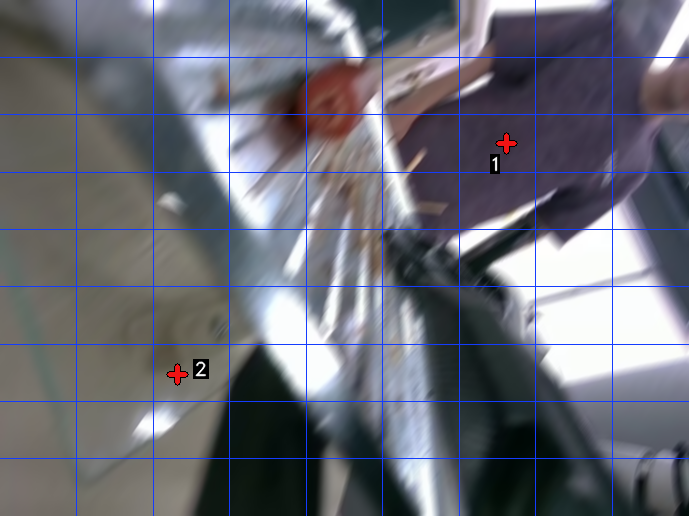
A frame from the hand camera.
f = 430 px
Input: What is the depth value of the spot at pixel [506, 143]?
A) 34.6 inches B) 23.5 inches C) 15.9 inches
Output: A)
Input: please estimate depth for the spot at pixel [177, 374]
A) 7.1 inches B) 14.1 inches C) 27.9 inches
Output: A)
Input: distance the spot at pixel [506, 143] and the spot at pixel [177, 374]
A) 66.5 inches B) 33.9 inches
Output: B)
